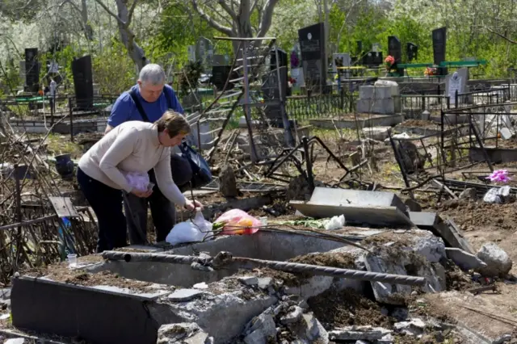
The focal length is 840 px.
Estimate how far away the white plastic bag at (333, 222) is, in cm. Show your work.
Edge pixels: (323, 225), (345, 221)
True size ≈ 17.8 cm
Size in the image = sqrt((345 - 323)^2 + (225 - 221)^2) = 22 px
Distance from the camera = focal length * true size / size in the image = 840 * 17.8 / 22 = 679.6 cm
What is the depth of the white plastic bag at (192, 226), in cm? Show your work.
Edge pixels: (166, 242), (203, 214)
True size ≈ 33.3 cm
Size in the image = sqrt((203 - 166)^2 + (242 - 214)^2) = 46 px
Distance from the camera = focal length * true size / size in the image = 840 * 33.3 / 46 = 608.1 cm
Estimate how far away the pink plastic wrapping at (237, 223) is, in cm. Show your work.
Edge pixels: (213, 222), (261, 222)
True size ≈ 35.4 cm
Size in the image = 261 - 213 = 48 px
Distance from the camera = focal length * true size / size in the image = 840 * 35.4 / 48 = 619.5 cm
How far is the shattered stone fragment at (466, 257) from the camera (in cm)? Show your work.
Edge pixels: (445, 248), (486, 266)
True size ≈ 36.2 cm
Size in the image = sqrt((486 - 445)^2 + (266 - 248)^2) = 45 px
Distance from the camera = focal length * true size / size in the image = 840 * 36.2 / 45 = 675.7 cm
